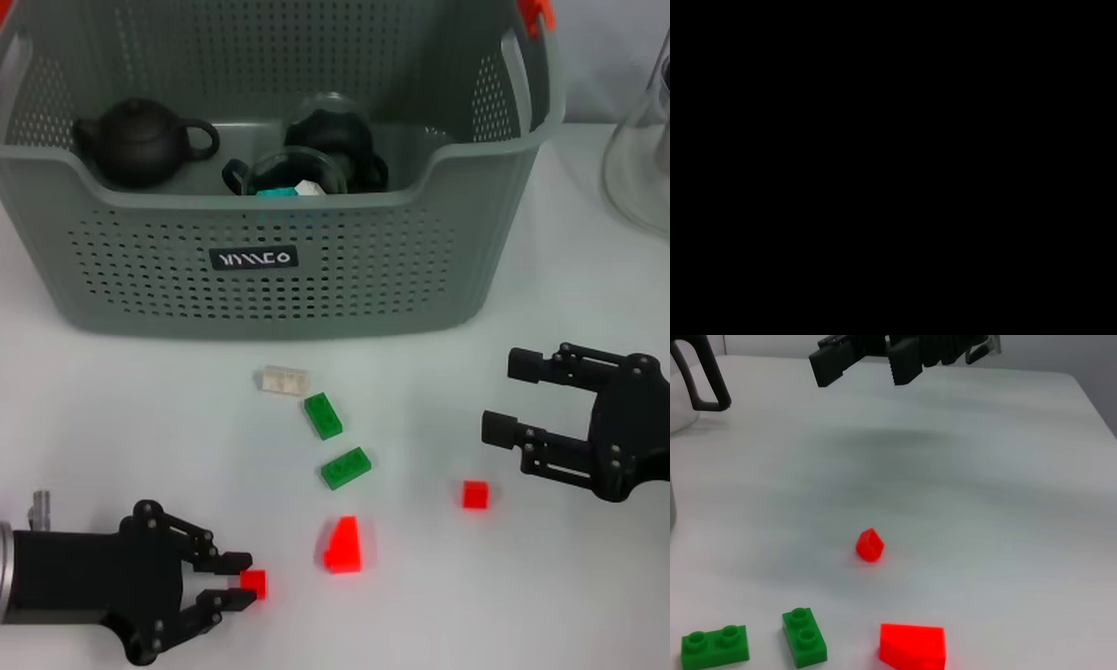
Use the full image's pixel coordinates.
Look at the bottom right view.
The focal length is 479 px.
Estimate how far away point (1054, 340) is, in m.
0.76
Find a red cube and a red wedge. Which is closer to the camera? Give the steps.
Red cube: pixel (870, 545), depth ≈ 30.9 cm
Red wedge: pixel (912, 651), depth ≈ 22.6 cm
Compare the depths: 22.6 < 30.9
Answer: red wedge
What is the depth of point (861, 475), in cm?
42.3
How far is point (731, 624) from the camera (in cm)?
26.2
